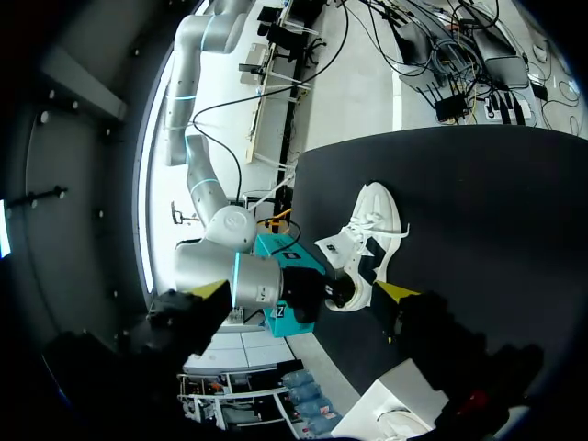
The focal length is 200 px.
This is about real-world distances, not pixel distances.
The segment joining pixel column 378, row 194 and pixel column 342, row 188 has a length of 218 mm.
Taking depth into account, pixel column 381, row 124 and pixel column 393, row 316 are 1606 mm apart.
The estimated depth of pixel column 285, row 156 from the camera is 3403 mm.
